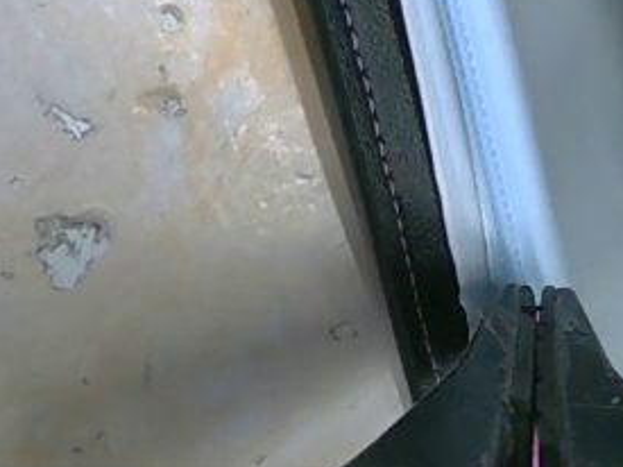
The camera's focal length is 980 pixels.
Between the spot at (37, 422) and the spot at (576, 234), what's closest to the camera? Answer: the spot at (37, 422)
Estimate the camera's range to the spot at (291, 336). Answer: 13.8cm
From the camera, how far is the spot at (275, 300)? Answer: 13.5cm
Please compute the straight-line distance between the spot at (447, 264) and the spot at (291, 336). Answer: 2.4cm
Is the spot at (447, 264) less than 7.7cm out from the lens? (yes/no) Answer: no
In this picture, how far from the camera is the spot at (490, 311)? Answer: 13.3cm
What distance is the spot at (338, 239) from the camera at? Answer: 13.8cm
